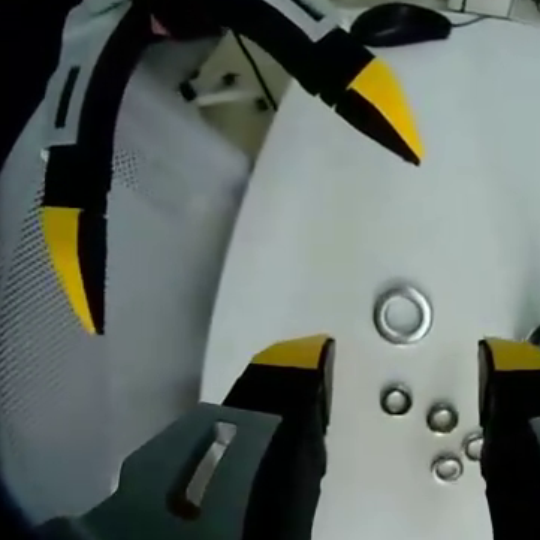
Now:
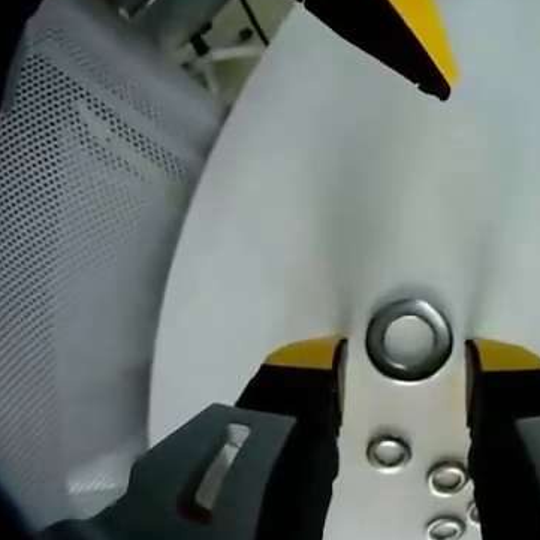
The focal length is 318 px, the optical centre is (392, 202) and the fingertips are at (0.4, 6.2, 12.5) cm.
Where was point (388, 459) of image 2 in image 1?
[395, 408]
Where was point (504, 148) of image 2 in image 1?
[466, 180]
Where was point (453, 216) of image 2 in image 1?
[429, 230]
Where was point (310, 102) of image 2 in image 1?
[317, 156]
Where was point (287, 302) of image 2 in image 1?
[311, 297]
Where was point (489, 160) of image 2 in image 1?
[455, 189]
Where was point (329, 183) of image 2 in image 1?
[337, 213]
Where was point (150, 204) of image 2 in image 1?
[196, 235]
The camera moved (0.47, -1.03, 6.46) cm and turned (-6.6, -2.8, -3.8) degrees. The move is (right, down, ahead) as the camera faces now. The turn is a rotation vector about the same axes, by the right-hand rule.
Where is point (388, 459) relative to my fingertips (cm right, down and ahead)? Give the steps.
In image 1: (395, 408)
Lens distortion: too large to triangulate
Depth by eye ≈ 10.3 cm
Right of the camera ≈ -0.2 cm
Down from the camera ≈ 11.0 cm
From the fingertips = (right, down, depth) - fingertips = (-0.2, 11.0, 10.3) - (0.4, 6.2, 12.5) = (-0.6, 4.8, -2.2) cm
Between the fingers? no
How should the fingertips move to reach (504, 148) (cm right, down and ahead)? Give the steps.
In image 1: (466, 180)
Lens distortion: too large to triangulate
Depth by eye ≈ 15.7 cm
Right of the camera ≈ 5.8 cm
Down from the camera ≈ -2.8 cm
From the fingertips = (right, down, depth) - fingertips = (5.8, -2.8, 15.7) - (0.4, 6.2, 12.5) = (5.4, -9.0, 3.2) cm
Between the fingers? no
